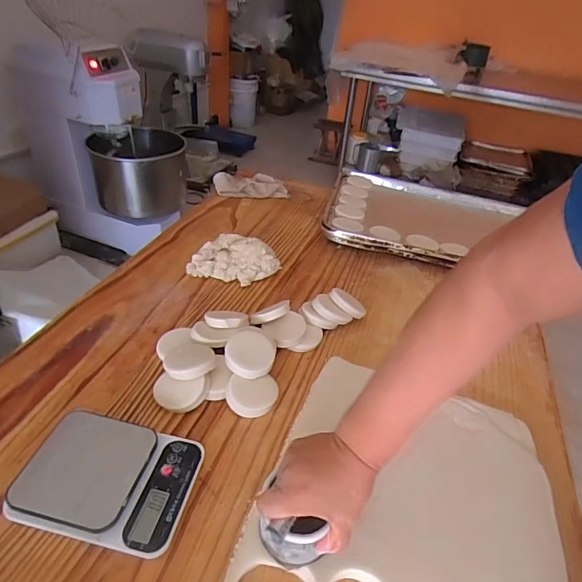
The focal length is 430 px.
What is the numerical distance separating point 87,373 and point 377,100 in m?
1.943

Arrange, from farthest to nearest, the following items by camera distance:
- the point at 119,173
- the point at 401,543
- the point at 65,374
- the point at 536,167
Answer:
the point at 536,167
the point at 119,173
the point at 65,374
the point at 401,543

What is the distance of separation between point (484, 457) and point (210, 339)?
0.418 meters

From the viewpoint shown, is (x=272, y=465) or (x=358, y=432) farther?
(x=272, y=465)

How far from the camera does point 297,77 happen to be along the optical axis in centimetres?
242.9

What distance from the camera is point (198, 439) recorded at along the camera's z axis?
0.562 metres

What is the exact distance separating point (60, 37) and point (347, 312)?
4.086 ft

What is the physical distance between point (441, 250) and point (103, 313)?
67.9cm

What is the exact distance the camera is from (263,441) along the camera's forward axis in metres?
0.568

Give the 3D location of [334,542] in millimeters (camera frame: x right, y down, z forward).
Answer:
(41, 236, 400)

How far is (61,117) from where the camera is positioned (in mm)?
1460

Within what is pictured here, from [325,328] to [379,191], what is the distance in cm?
54.9

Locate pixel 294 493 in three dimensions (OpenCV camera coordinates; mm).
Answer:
(3, 186, 391)

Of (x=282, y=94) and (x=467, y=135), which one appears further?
(x=282, y=94)

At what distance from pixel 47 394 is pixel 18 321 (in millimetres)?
923

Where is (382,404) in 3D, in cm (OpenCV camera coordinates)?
(8.4, 10.4, 39.1)

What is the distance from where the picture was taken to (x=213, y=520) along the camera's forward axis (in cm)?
47.9

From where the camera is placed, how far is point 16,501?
1.419 feet

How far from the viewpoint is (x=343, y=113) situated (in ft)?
7.108

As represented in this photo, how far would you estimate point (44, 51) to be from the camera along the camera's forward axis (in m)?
1.295

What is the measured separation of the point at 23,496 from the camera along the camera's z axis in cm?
43.6

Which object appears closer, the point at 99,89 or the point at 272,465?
the point at 272,465

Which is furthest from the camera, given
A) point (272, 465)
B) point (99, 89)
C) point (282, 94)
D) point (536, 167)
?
point (282, 94)
